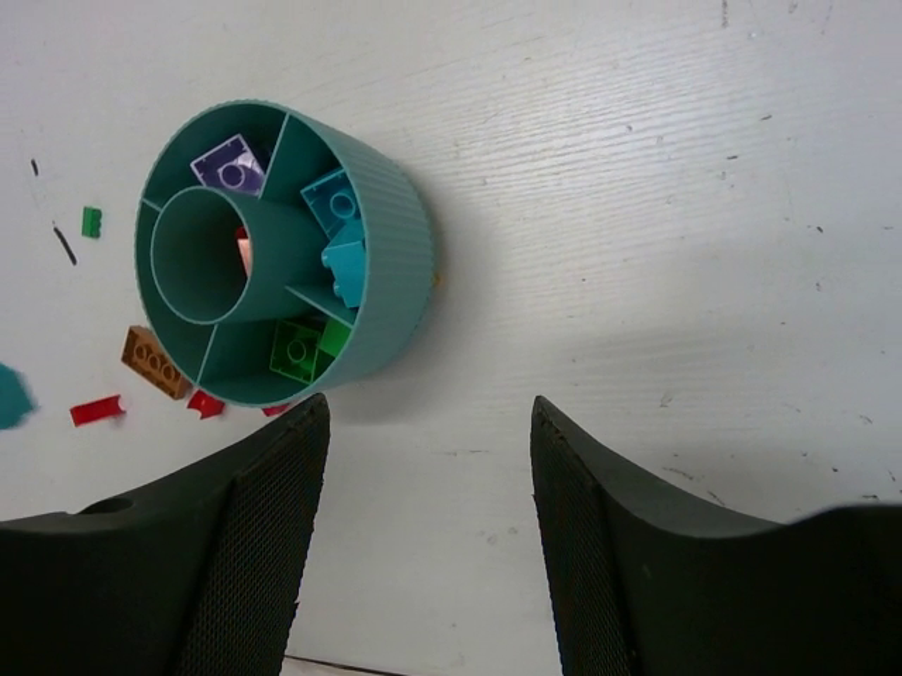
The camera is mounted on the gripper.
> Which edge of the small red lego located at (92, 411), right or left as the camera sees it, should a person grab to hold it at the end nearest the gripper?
Right
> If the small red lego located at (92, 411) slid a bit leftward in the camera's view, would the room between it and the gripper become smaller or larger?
Larger
